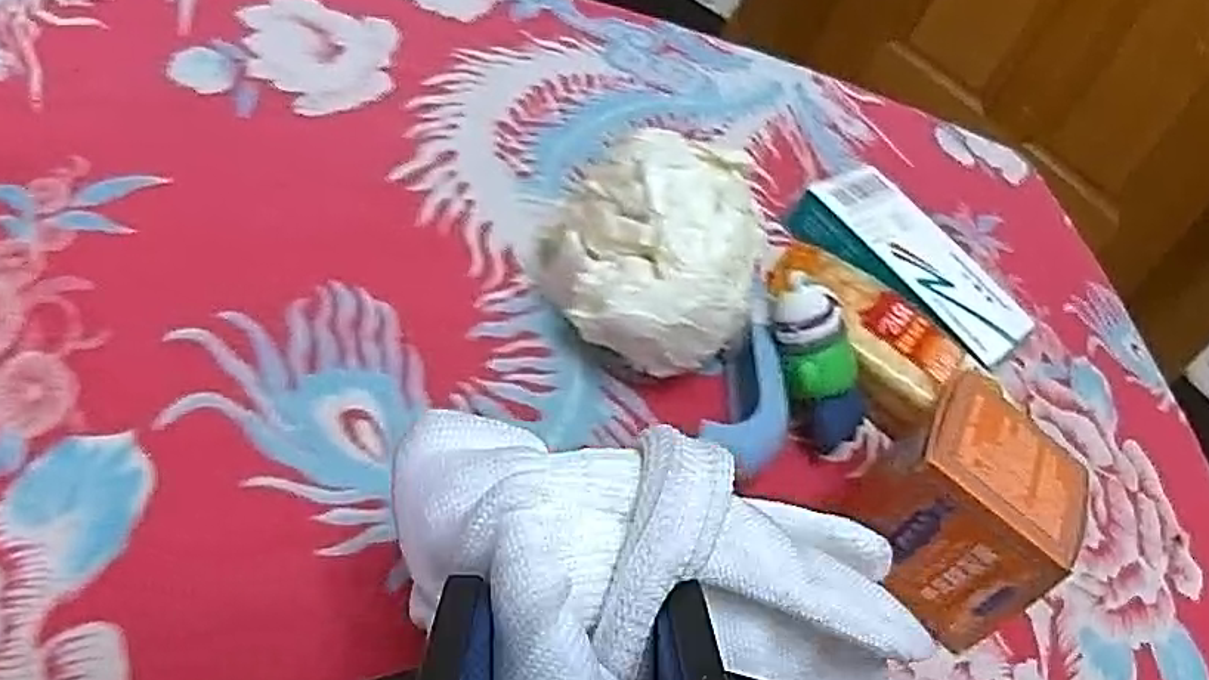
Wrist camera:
[request] Suppose someone pokes the yellow packet @ (896, 348) so it slides right in the picture; does it go away from the centre or toward the centre of the frame?
[A] toward the centre
[B] away from the centre
[reply] B
[request] Would the part of the teal-and-white box @ (914, 260) survive a crop that discards the left half of the image?
[A] yes
[B] no
[reply] A
[request] If the yellow packet @ (896, 348) had to be moved to sit on the centre marker, should it go right or left?
[A] left
[B] right
[reply] A
[request] Pushed sideways the long way to the frame's border, which border does the small green-and-white bottle @ (815, 371) hit, right or left?
[A] left
[B] right
[reply] A
